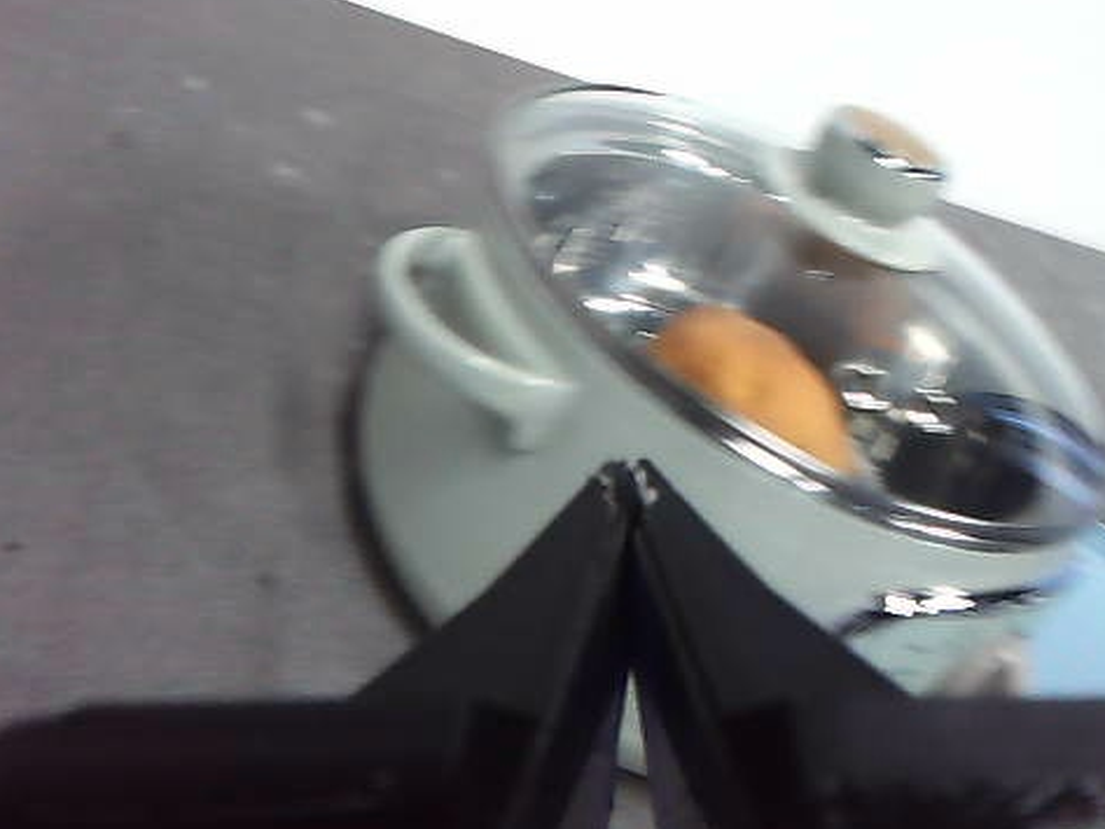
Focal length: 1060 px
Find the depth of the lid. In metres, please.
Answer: Around 0.42 metres
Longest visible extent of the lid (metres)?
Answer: Around 0.24 metres
